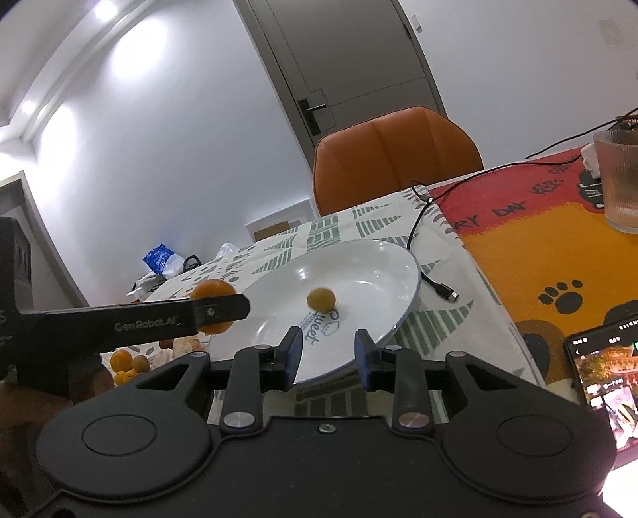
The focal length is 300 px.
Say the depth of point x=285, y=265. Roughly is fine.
About 0.4m from the camera.

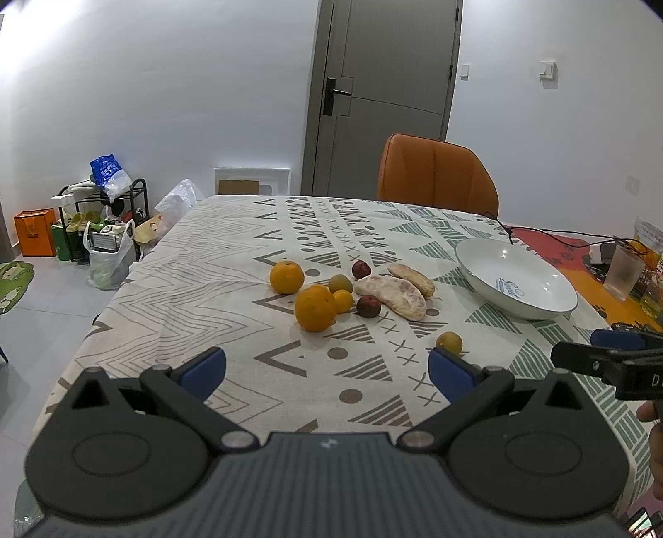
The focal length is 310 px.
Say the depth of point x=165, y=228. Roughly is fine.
About 1.6m from the camera.

